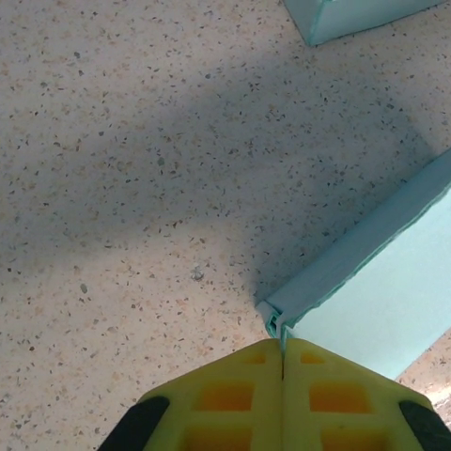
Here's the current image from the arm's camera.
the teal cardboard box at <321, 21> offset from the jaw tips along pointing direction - 0.182 meters
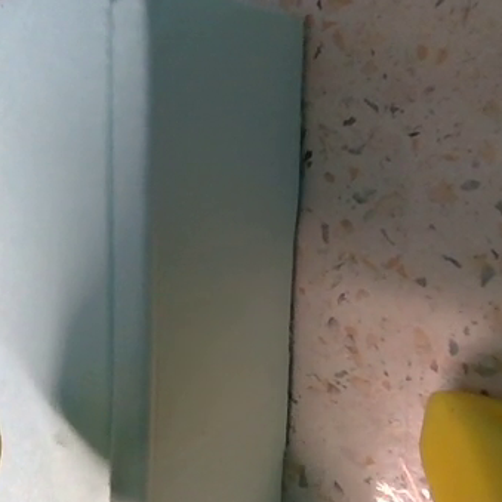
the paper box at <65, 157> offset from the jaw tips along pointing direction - 0.016 meters
